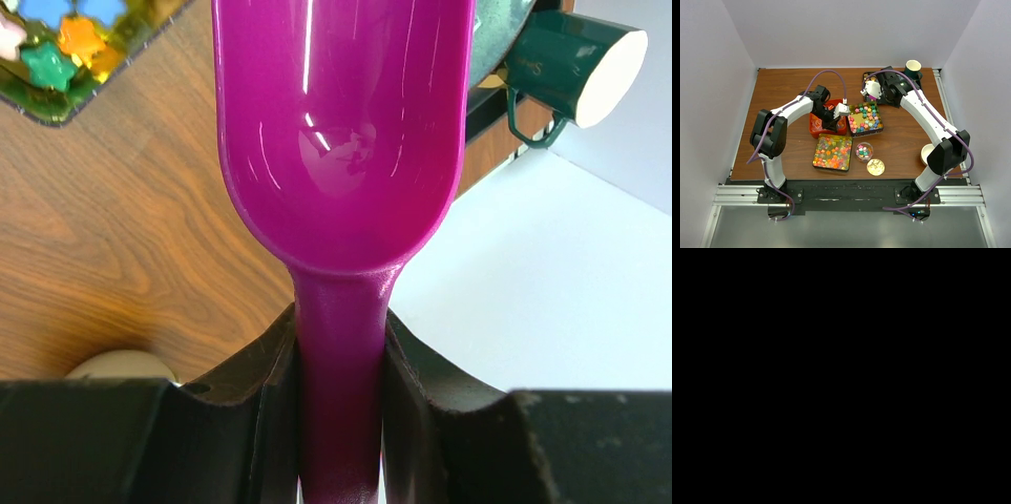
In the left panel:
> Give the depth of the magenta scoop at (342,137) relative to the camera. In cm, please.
10.8 centimeters
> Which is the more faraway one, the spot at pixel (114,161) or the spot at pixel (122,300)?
the spot at pixel (122,300)
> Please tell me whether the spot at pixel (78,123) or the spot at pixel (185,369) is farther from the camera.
the spot at pixel (185,369)
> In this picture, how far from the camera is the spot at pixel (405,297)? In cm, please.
56.9 centimeters
